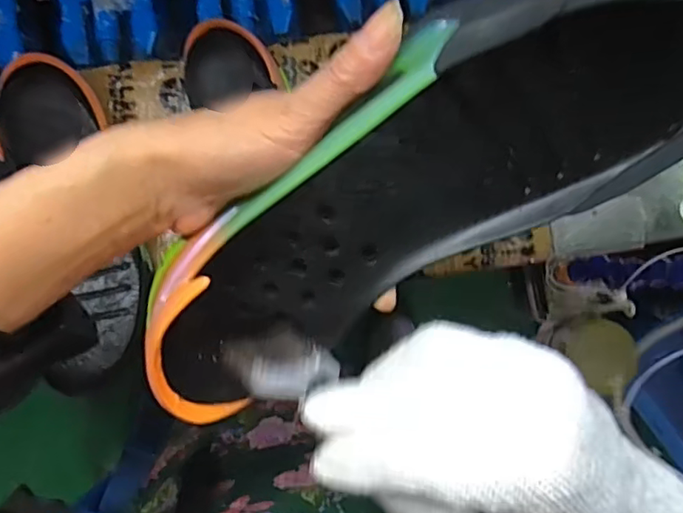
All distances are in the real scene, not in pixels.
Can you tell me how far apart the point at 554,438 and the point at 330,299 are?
5.30 inches

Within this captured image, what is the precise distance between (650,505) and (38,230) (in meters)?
0.261

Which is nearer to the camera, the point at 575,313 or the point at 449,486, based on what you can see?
the point at 449,486

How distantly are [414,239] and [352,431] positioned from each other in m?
0.097

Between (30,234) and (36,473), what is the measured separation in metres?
1.342

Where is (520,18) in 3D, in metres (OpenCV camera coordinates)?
(0.063, -0.084, 0.201)

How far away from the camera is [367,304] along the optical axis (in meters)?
0.285

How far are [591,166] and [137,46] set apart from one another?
0.505 meters

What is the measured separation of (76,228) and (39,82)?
13.46 inches

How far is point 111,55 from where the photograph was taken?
1.988 feet

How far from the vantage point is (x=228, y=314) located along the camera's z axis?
0.292 metres

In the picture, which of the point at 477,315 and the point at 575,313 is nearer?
the point at 575,313

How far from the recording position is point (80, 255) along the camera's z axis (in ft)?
0.814

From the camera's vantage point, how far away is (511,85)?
9.34 inches

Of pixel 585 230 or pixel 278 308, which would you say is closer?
pixel 278 308

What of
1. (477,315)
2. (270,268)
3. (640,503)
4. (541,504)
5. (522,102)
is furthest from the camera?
(477,315)

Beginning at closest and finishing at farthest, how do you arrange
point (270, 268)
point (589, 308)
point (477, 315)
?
point (270, 268) < point (589, 308) < point (477, 315)

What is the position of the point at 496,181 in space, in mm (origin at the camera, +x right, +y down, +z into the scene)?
(72, -35, 267)

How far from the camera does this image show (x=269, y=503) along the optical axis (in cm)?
35.7

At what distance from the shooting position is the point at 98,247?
9.91 inches

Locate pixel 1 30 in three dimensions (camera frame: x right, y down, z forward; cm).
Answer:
(-34.2, -22.8, 60.7)

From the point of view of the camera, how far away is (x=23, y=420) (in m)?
1.324

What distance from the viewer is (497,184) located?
0.268 m
